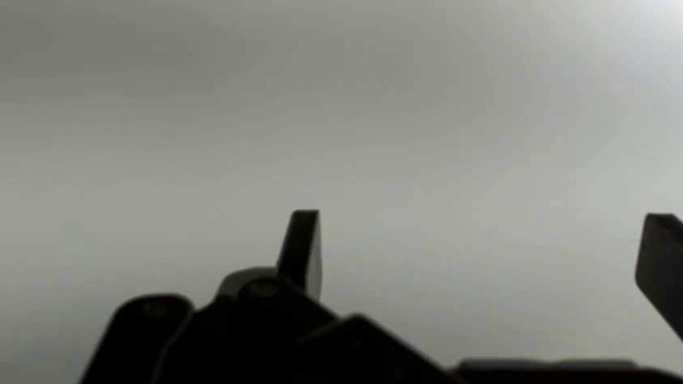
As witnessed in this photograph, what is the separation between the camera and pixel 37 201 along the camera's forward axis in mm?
387

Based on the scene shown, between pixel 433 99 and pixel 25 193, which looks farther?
pixel 433 99

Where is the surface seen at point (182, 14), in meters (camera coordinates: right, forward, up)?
(-0.106, 0.400, 0.120)

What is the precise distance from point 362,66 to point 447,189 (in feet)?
0.385

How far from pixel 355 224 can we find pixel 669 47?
1.055 feet

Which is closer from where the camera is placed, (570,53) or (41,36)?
(41,36)

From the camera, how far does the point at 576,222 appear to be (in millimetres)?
493

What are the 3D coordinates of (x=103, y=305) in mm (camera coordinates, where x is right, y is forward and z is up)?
(-157, 405, -75)

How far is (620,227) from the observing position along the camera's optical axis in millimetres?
505

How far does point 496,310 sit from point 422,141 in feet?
0.500

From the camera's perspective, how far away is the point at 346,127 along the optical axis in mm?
435

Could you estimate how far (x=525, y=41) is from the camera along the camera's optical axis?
0.467 meters

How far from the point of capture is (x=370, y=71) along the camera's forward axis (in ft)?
1.430

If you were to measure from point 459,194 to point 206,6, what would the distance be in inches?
9.23

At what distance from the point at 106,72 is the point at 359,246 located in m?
0.213

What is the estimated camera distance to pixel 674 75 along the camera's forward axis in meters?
0.506

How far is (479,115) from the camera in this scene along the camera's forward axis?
1.516ft

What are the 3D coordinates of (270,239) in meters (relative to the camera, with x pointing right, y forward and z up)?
(-0.050, 0.431, -0.034)

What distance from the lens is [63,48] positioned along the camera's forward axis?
0.383 metres

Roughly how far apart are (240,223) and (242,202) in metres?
0.015
